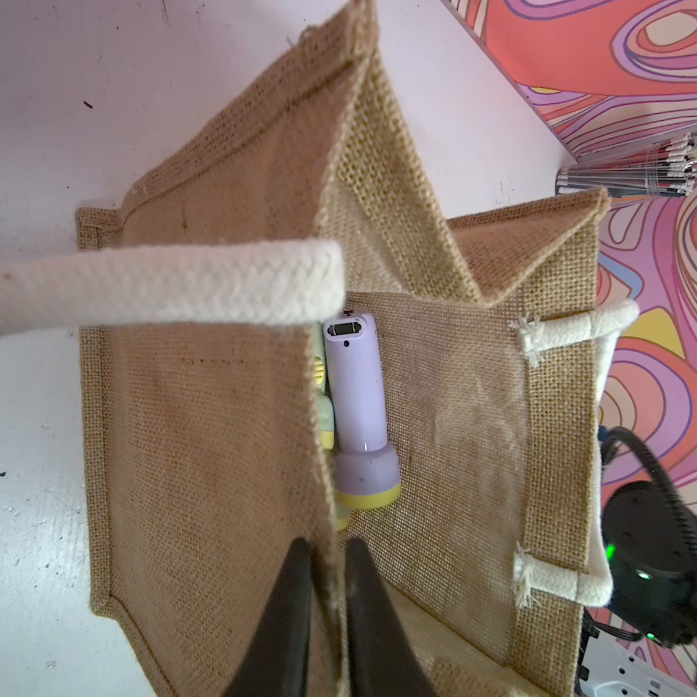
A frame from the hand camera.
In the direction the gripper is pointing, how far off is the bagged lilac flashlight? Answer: 0.163 meters.
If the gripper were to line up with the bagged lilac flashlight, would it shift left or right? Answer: Right.
